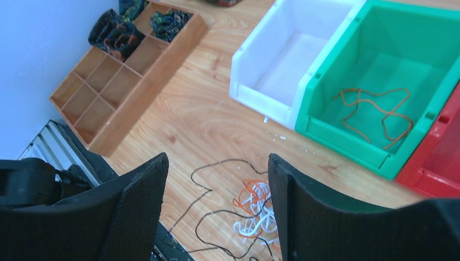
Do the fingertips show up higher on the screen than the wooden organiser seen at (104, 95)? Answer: No
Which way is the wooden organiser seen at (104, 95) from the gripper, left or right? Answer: Left
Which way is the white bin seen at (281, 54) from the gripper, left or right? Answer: Right
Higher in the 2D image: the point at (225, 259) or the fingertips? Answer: The fingertips
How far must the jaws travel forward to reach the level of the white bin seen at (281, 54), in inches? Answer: 10.9 inches
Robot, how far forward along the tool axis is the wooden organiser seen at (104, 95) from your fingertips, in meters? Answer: 0.292 meters
